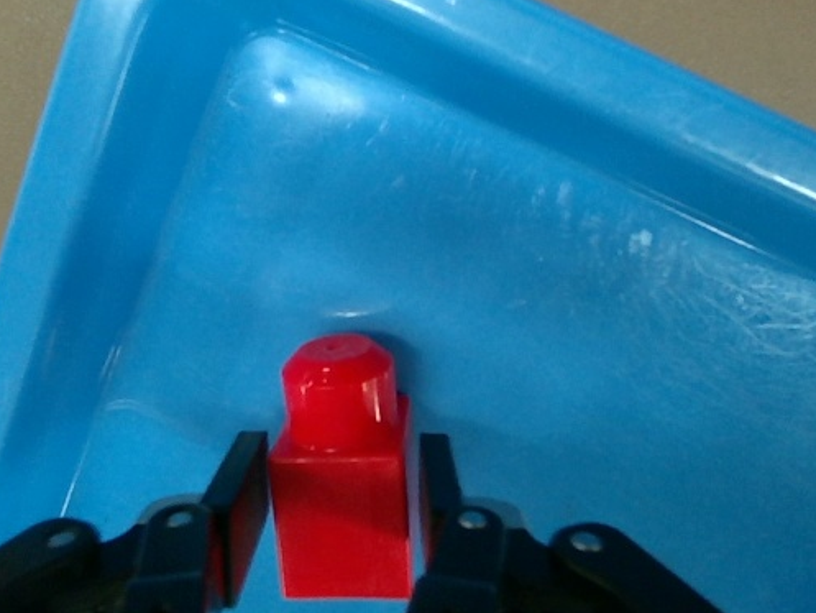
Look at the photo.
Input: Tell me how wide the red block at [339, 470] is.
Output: 1.3 inches
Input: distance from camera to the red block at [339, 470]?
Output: 5.5 inches
